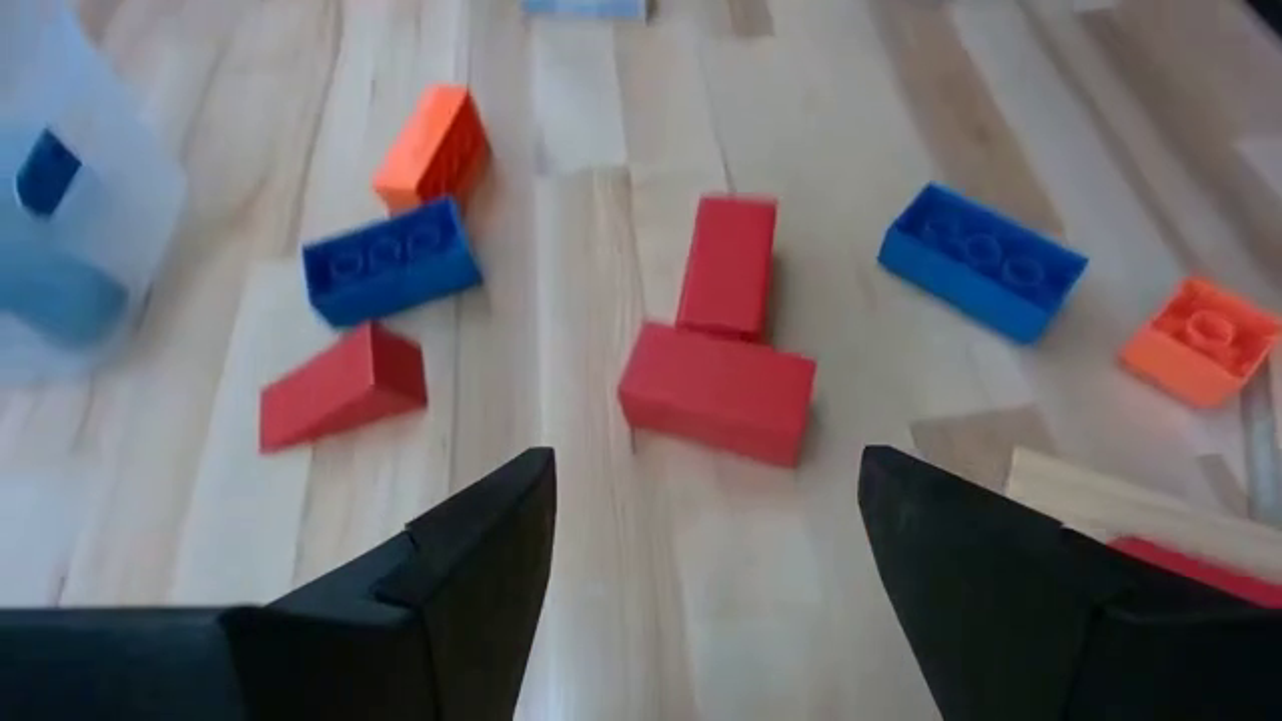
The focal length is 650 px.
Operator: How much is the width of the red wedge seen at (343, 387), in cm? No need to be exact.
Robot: 3 cm or so.
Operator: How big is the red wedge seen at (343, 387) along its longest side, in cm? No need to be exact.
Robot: 7 cm, roughly.
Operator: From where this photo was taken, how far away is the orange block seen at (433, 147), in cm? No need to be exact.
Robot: The camera is 27 cm from the orange block seen at (433, 147).
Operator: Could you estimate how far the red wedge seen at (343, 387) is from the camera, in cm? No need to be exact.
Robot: Its depth is about 23 cm.
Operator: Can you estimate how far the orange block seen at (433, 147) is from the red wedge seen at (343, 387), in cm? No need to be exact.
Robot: I'd say 11 cm.
